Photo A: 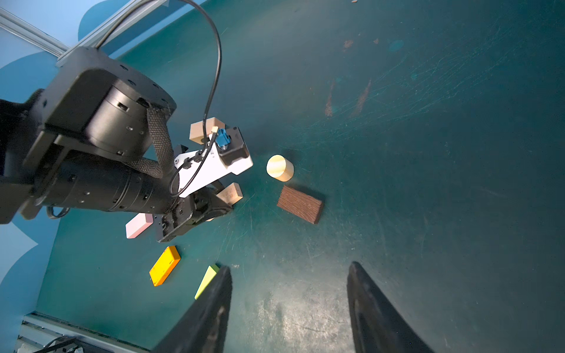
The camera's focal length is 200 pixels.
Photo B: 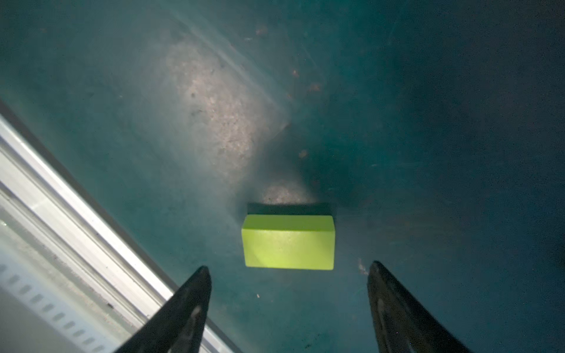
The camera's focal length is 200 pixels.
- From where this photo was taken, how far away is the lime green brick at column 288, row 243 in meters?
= 0.108
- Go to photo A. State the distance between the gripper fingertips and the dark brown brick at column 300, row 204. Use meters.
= 0.173
